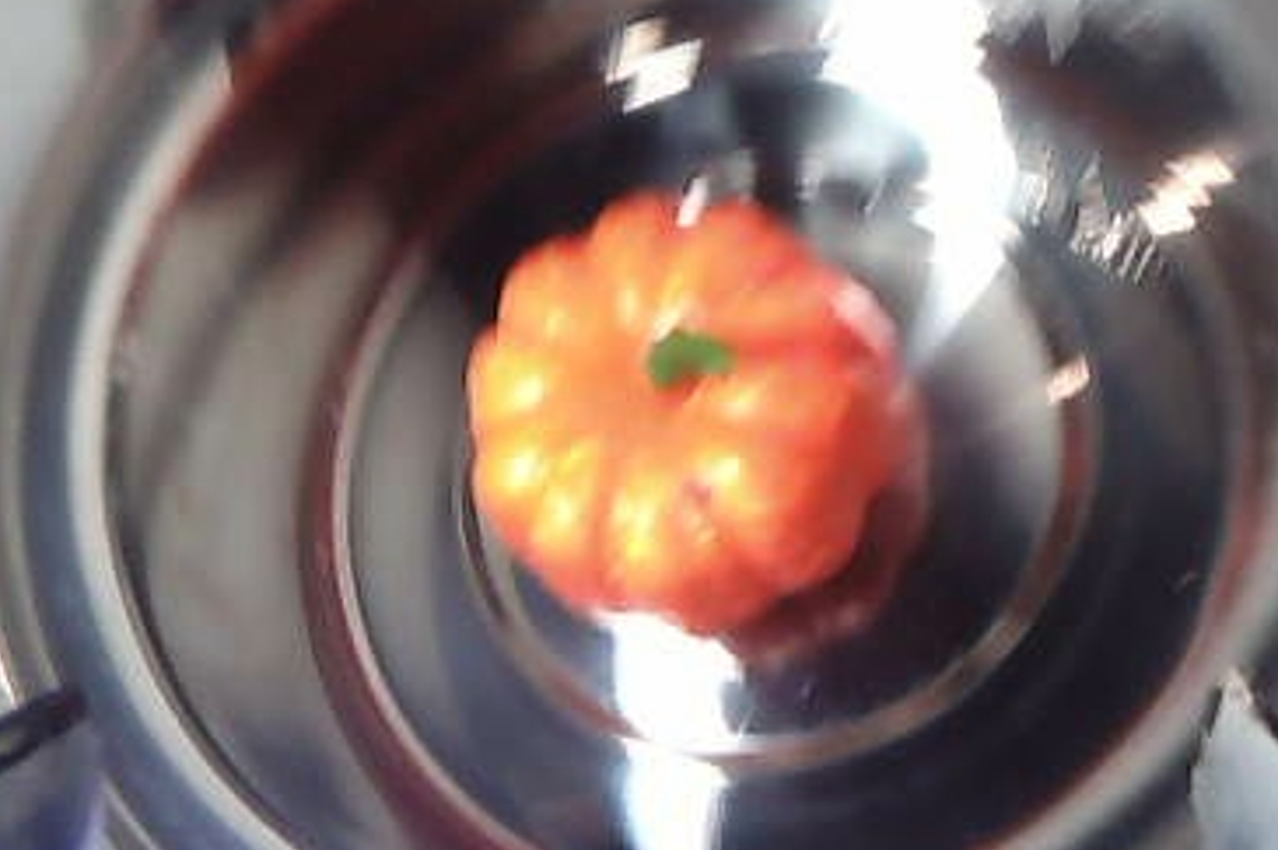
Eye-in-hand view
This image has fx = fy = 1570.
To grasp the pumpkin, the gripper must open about 77 millimetres.
